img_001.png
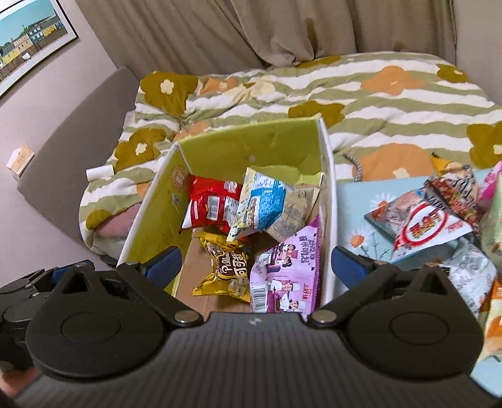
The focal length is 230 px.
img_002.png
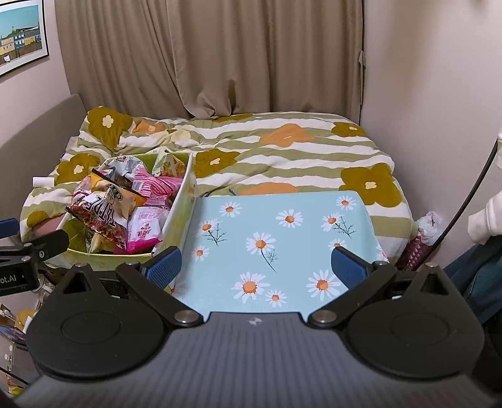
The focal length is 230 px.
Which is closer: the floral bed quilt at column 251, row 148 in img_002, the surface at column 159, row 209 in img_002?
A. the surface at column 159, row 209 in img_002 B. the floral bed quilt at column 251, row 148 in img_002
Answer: A
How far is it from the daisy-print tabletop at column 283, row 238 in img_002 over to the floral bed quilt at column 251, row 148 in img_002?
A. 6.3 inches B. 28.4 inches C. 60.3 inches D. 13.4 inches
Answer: B
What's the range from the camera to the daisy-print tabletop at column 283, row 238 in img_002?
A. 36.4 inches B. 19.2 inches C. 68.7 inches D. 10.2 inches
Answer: B
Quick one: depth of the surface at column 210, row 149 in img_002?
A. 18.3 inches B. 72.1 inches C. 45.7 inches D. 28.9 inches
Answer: C
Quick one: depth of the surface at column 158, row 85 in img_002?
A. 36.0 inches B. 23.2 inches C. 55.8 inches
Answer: C
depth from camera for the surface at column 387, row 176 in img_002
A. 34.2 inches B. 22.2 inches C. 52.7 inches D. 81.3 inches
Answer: A
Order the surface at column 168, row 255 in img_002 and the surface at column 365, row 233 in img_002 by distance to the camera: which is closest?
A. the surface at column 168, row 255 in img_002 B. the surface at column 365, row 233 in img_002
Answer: A
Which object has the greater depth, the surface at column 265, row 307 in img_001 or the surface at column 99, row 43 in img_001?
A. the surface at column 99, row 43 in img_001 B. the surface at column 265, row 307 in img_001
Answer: A
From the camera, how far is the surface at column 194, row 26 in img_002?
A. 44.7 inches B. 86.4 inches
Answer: A
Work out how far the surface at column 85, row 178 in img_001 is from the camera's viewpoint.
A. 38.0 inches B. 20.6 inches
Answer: A
